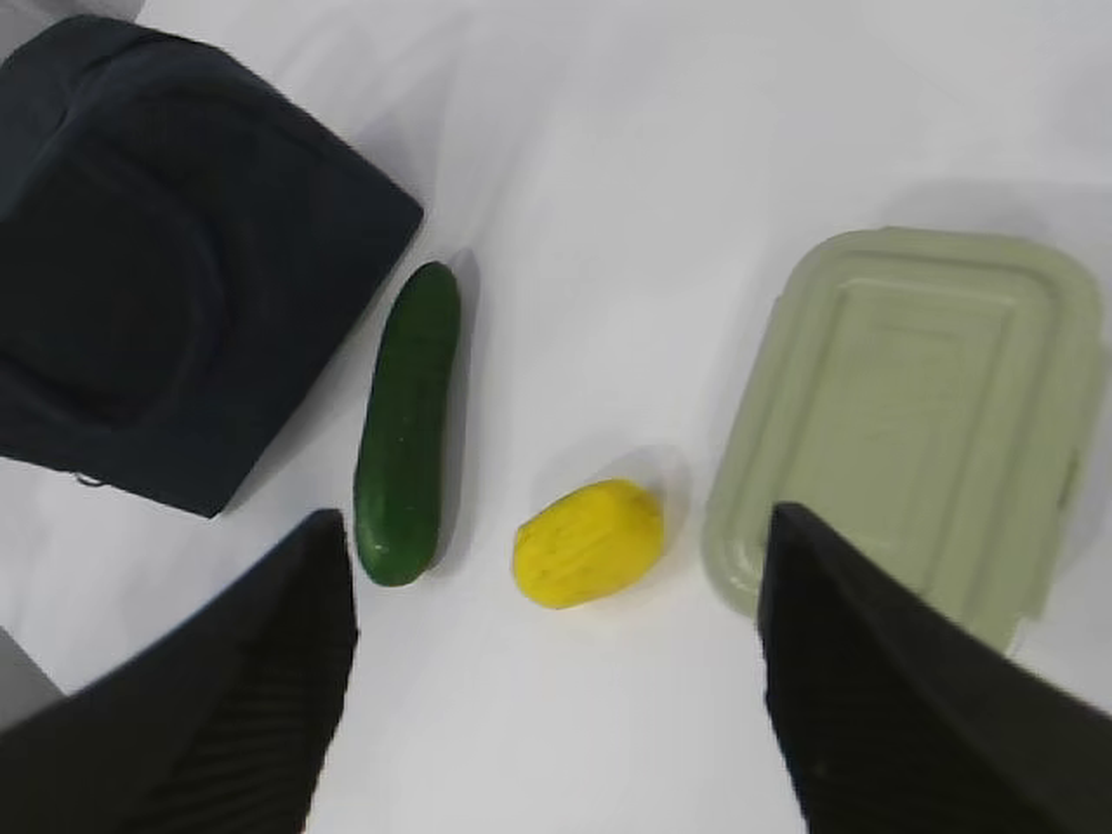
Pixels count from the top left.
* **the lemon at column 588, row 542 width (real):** 2 in
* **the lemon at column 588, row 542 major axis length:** 3 in
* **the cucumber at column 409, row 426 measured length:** 7 in
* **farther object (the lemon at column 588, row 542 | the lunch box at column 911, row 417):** the lemon
